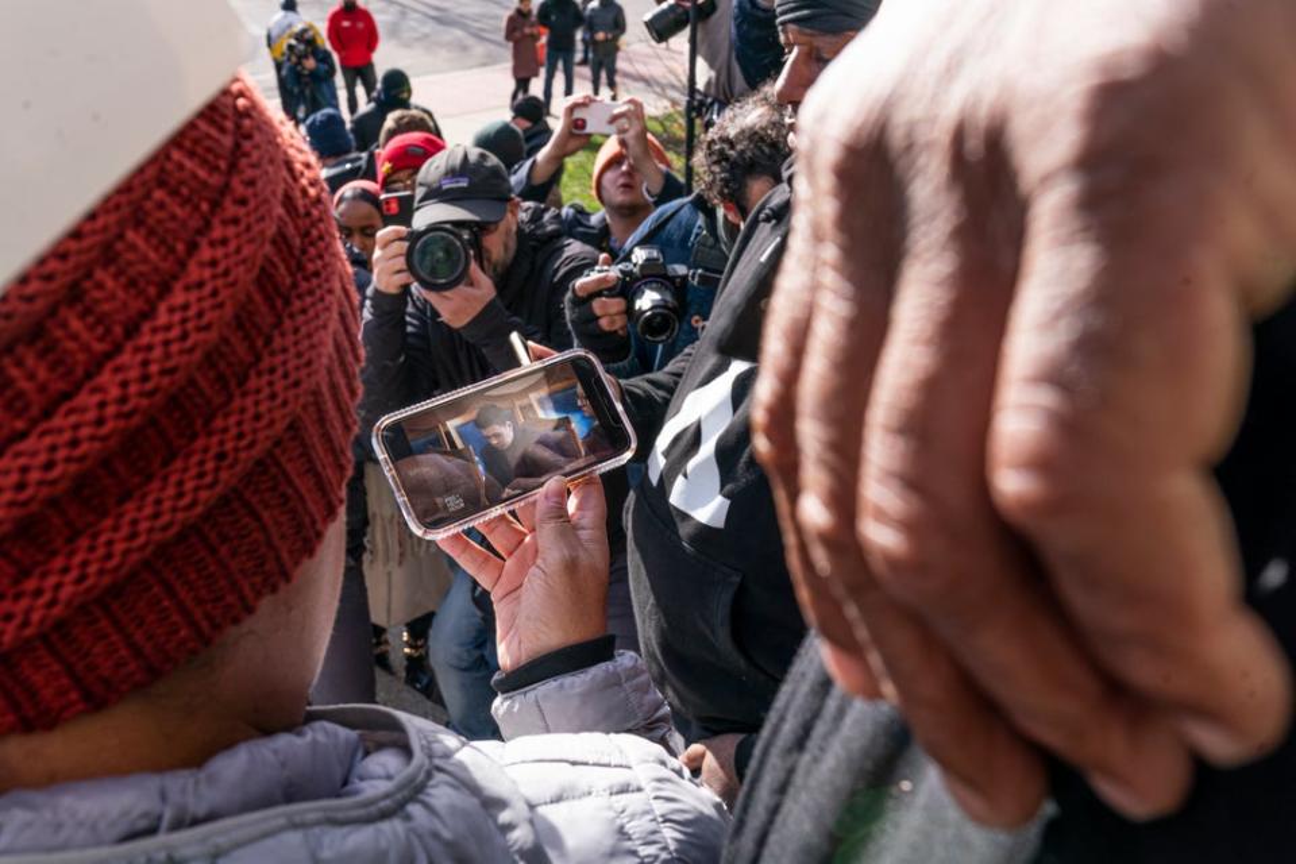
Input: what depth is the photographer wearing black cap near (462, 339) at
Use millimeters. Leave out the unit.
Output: 3378
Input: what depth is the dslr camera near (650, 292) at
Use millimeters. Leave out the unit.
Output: 3088
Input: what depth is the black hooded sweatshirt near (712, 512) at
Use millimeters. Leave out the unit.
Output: 2330
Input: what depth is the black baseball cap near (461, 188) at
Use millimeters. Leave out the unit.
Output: 3463
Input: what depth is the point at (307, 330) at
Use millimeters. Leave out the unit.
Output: 1748
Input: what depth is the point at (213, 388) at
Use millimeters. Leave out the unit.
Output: 1707
